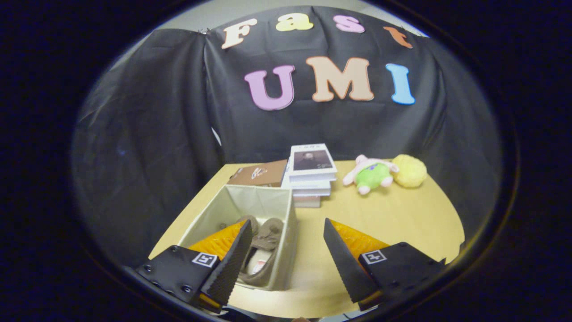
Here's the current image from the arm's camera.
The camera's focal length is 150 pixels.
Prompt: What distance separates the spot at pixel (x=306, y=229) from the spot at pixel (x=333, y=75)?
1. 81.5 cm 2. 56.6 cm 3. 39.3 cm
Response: 1.

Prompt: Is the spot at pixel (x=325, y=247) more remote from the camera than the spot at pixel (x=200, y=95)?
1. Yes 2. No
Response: 2.

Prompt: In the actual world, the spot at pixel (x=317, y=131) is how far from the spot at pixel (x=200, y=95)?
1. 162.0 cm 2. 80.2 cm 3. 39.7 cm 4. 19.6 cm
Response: 2.

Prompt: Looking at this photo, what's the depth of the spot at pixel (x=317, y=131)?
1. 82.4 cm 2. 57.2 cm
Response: 1.

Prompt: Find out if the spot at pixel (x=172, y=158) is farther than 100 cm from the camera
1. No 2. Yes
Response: 1.

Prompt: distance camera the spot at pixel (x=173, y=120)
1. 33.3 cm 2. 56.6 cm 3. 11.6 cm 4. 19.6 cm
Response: 2.

